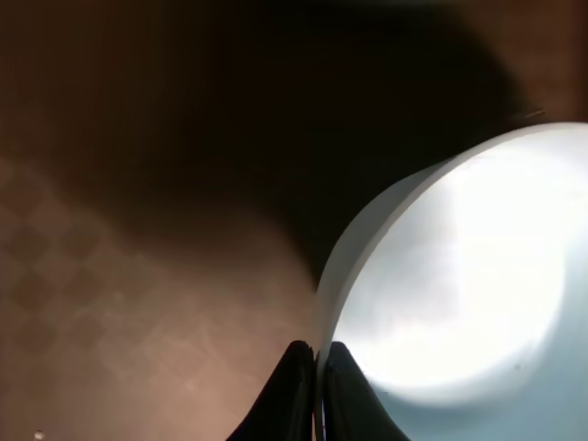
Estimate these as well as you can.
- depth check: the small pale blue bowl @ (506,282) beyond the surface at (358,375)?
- Yes
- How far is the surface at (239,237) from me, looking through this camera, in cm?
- 15.8 cm.
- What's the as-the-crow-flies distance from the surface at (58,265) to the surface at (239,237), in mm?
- roughly 66 mm
